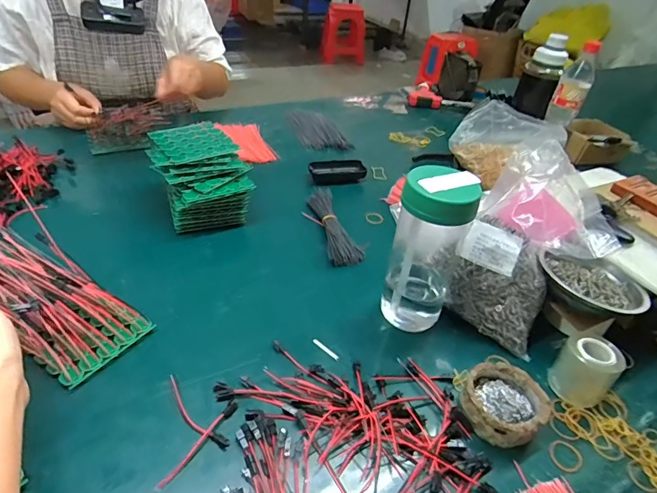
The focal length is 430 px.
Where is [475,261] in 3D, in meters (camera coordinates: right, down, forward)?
(0.185, 0.019, 0.537)

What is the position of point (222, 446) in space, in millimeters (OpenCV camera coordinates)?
(-103, 193, 412)

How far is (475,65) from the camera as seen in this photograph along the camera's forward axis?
126.1 centimetres

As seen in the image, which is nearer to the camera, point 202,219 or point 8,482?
point 8,482

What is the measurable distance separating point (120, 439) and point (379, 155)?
82.9cm

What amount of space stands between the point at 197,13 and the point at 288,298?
2.823 feet

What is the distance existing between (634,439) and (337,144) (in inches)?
30.55

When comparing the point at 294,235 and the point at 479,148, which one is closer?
the point at 294,235

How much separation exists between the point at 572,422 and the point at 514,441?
8.9 cm

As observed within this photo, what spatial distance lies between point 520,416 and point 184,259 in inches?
18.86

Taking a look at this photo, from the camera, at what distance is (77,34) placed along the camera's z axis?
958 millimetres

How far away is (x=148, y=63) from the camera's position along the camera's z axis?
1031mm

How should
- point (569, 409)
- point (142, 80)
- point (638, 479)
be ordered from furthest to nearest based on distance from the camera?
point (142, 80), point (569, 409), point (638, 479)

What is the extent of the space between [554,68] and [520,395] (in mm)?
876

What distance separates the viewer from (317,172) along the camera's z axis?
0.853m

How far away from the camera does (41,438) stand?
1.332 ft

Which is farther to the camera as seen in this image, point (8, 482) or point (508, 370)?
point (508, 370)

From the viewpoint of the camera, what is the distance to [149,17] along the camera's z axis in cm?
100.6

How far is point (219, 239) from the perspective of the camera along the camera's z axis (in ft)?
2.212

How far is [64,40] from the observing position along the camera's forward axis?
0.951 m

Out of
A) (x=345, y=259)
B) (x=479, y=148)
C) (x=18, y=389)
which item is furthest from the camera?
(x=479, y=148)

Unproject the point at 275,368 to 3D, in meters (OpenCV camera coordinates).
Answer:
(-0.061, 0.140, 0.489)

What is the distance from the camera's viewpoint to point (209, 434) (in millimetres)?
421
